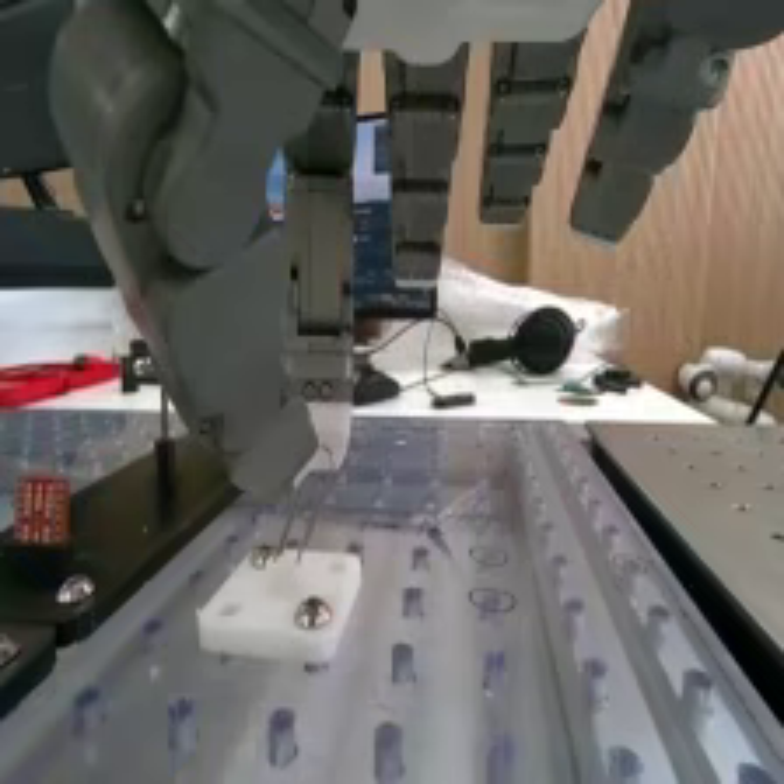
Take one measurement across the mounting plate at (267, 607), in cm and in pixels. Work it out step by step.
Real size ≈ 4.3 cm
Edge pixels: (201, 607), (351, 607)
Size in the image = 351 - 201 = 150 px
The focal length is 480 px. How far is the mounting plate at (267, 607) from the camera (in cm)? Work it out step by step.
Depth = focal length * real size / size in the image = 480 * 4.3 / 150 = 13.8 cm
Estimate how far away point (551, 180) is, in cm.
229.7
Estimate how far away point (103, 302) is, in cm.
128.7
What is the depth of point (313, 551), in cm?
18.0
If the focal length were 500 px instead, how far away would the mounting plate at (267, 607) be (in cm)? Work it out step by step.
Depth = focal length * real size / size in the image = 500 * 4.3 / 150 = 14.3 cm
